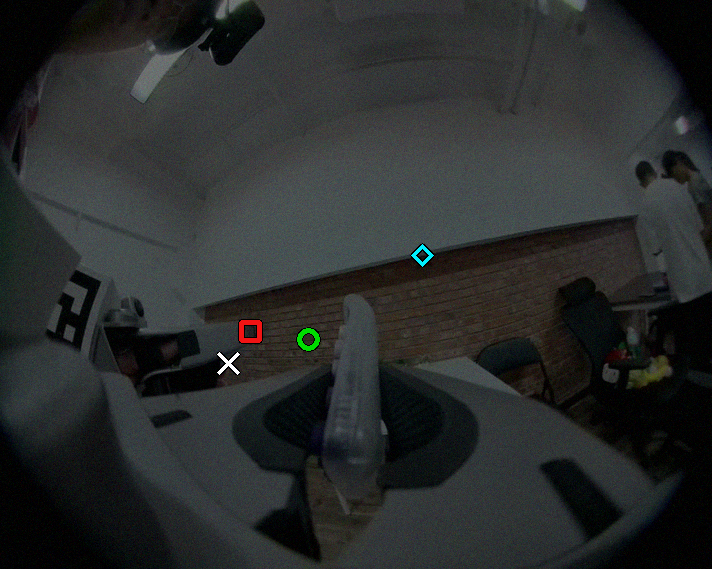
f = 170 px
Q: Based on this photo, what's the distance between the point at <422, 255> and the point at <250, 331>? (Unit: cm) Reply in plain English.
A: My estimate is 96.8 cm.
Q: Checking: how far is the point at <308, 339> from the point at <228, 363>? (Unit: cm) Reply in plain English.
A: It's about 102.0 cm.
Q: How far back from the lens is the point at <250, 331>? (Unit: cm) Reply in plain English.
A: 14.3 cm from the camera.
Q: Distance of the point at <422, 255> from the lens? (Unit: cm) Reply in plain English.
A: It's about 95.0 cm away.
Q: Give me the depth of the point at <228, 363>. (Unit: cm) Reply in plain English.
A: Somewhere near 133.3 cm.
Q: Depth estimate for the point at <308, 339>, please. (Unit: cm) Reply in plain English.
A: Around 115.3 cm.
